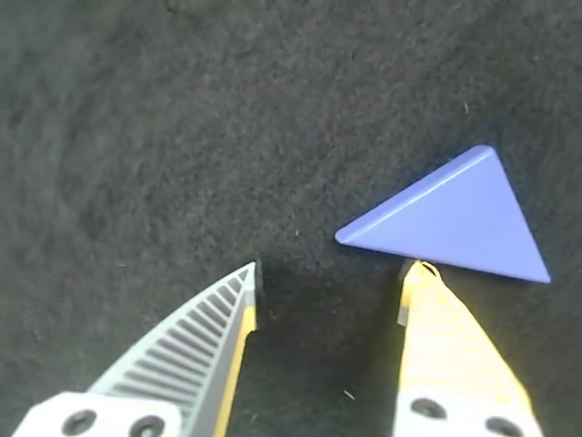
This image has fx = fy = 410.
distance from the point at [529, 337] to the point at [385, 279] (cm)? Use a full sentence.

The point at [529, 337] and the point at [385, 279] sit about 5.6 cm from each other.

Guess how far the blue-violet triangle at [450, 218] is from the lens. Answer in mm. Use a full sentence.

Along the camera's viewing axis, the blue-violet triangle at [450, 218] is 117 mm out.

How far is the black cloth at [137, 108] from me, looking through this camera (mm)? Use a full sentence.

The black cloth at [137, 108] appears at a camera distance of 108 mm.

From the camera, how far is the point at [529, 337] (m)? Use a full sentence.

The point at [529, 337] lies at roughly 0.137 m from the camera.

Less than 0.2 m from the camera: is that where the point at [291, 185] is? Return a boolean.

true

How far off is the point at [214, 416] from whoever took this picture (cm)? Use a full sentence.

The depth of the point at [214, 416] is 8.4 cm.

